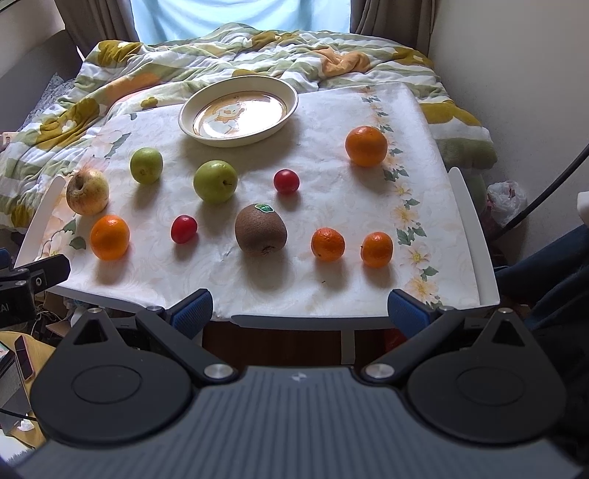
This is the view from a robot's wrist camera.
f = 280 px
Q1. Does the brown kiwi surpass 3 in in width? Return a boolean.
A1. False

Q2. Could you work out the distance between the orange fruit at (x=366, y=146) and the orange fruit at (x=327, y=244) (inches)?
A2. 5.7

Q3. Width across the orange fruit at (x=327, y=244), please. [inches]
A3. 1.3

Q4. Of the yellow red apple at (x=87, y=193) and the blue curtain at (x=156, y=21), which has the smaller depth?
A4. yellow red apple

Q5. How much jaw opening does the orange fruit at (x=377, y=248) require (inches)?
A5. 1.3

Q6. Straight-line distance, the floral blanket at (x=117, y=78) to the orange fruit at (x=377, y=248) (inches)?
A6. 44.1

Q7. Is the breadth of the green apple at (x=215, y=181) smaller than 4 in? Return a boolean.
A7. True

